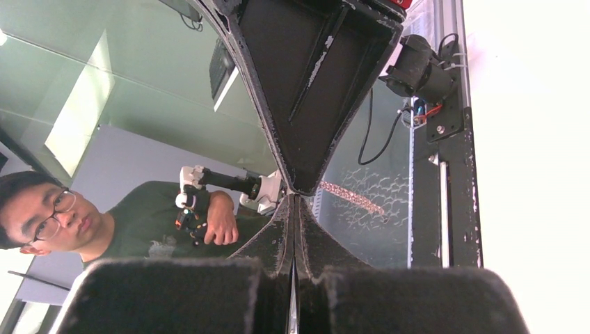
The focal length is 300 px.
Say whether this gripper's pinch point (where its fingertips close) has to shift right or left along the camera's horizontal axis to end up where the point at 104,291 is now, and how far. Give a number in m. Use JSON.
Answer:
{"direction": "left", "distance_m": 0.018}

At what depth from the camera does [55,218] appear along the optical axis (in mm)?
817

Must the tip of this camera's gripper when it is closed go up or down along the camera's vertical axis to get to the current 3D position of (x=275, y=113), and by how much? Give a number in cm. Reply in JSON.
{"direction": "up", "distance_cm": 3.9}

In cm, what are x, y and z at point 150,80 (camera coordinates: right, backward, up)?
(-75.7, -153.7, 44.8)

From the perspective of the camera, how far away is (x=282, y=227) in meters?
0.102

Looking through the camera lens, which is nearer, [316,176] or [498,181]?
[316,176]

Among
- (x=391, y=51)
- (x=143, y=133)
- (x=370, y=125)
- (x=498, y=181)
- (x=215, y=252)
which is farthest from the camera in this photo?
(x=143, y=133)

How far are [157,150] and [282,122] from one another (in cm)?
214.8

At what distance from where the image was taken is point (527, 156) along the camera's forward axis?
1.279 feet

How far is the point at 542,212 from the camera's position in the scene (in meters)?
0.354

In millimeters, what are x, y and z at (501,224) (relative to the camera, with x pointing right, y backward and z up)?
(270, -393, -76)

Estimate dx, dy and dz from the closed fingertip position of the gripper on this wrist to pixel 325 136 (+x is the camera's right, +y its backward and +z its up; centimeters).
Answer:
(1.4, 1.8, 3.1)

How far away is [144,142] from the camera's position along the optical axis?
2.032 metres

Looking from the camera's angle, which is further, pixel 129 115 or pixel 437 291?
pixel 129 115

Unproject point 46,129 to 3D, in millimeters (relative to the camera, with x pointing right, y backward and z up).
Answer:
(-1808, -2135, 274)

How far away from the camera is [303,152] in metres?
0.132

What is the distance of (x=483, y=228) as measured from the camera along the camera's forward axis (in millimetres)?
414

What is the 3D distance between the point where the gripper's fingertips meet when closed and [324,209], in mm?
683

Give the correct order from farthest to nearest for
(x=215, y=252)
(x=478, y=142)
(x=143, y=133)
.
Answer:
(x=143, y=133), (x=215, y=252), (x=478, y=142)

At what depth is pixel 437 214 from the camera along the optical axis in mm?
483

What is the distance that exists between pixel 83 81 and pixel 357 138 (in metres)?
1.584

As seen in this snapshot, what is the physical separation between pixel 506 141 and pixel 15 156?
3.538m

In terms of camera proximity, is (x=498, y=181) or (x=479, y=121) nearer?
(x=498, y=181)

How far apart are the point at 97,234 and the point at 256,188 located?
0.537 meters

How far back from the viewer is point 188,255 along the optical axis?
0.903m

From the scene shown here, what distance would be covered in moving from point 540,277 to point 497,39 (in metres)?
0.371

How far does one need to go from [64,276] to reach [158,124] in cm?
97.2
